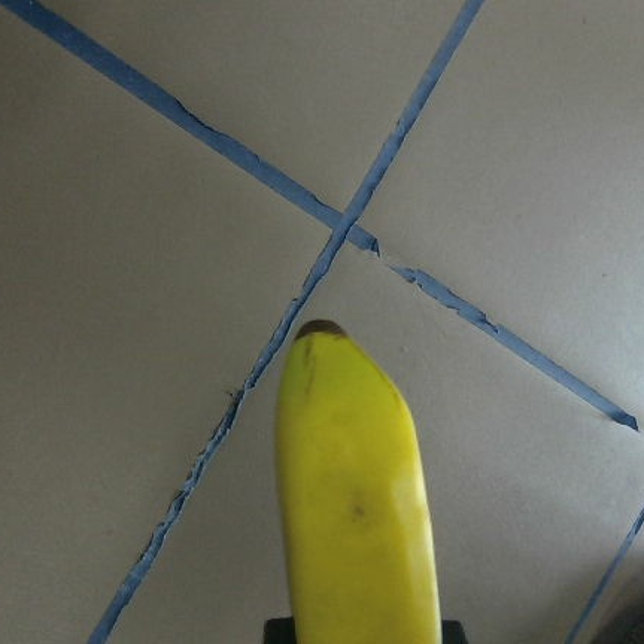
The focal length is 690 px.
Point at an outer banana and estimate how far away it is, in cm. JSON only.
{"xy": [357, 528], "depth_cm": 14.6}
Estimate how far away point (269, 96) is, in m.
0.34
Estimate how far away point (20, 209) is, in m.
0.31
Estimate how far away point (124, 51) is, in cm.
31.0
